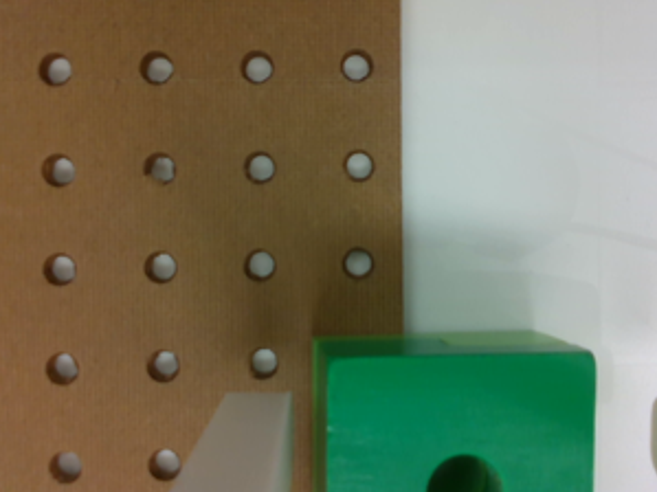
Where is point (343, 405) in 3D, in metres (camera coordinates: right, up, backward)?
(0.003, -0.034, -0.143)

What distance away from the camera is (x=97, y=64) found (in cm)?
17.1

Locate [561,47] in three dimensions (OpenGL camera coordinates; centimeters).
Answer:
(6.0, 5.1, -17.4)

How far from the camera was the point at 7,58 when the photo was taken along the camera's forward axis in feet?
0.56

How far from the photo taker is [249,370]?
175 mm

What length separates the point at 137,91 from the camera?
171mm

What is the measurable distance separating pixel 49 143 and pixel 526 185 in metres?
0.12

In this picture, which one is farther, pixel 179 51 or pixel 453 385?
pixel 179 51

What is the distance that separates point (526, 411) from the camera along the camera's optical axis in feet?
0.48

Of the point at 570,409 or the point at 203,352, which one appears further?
the point at 203,352

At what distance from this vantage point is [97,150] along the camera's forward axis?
0.563 ft

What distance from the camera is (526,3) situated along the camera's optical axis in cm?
17.3

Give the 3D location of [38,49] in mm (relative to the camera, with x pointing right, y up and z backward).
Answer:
(-73, 50, -171)

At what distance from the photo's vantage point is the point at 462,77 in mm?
174

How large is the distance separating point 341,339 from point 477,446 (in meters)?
0.04

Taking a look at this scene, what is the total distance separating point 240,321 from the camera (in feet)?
0.57

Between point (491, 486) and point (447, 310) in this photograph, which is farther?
point (447, 310)

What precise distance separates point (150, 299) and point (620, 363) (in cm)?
12.3

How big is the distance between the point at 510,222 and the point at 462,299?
24 millimetres

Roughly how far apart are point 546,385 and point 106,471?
111 millimetres

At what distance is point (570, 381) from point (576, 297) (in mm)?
36
